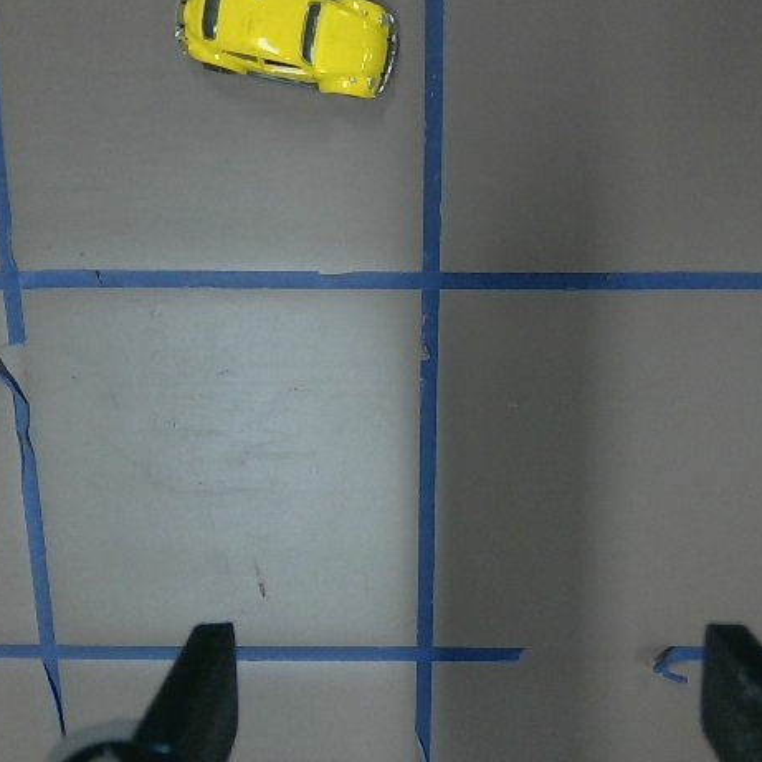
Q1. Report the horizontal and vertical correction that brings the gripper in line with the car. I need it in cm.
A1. left: 9.6 centimetres, then up: 20.7 centimetres

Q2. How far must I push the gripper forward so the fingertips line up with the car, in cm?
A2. ~25.1 centimetres

